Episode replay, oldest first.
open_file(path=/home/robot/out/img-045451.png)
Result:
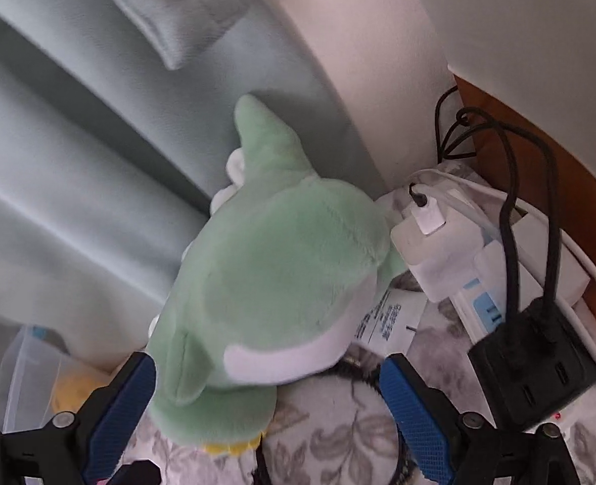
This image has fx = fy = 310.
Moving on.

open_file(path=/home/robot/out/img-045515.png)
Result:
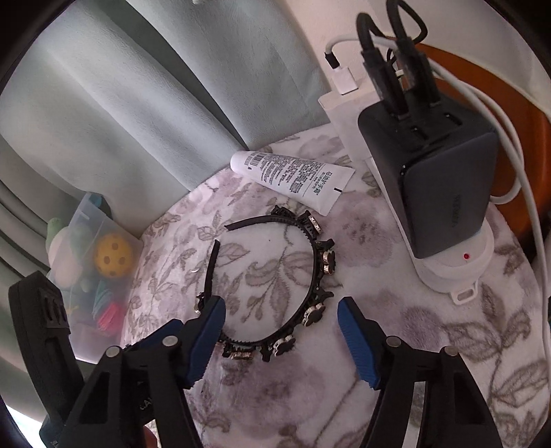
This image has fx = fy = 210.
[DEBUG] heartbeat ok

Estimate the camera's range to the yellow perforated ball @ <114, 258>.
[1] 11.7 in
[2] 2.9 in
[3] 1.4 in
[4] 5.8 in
1

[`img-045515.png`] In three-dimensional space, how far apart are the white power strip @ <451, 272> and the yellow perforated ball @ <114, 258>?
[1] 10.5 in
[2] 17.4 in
2

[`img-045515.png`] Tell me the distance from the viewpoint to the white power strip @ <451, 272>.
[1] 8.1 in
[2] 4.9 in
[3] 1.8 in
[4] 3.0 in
4

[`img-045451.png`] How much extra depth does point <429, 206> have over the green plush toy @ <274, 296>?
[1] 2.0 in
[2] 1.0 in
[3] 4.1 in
2

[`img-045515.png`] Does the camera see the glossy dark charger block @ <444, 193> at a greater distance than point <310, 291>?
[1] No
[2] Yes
1

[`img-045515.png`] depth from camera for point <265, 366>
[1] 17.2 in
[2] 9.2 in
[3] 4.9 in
3

